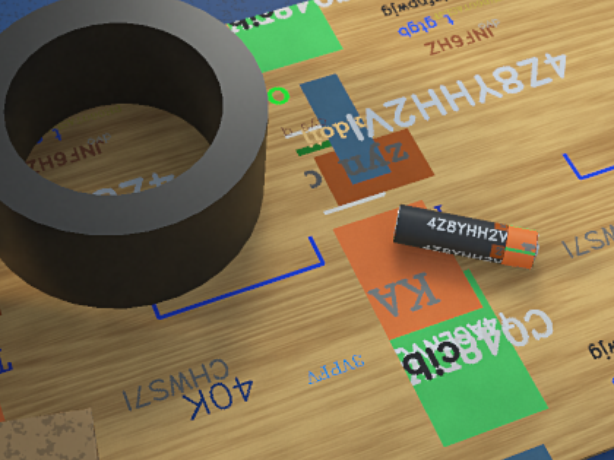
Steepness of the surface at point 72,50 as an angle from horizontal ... 90°
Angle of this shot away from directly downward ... 33°
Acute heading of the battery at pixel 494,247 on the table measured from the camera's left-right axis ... 11°
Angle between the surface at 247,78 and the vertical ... 90°
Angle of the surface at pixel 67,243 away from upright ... 0°
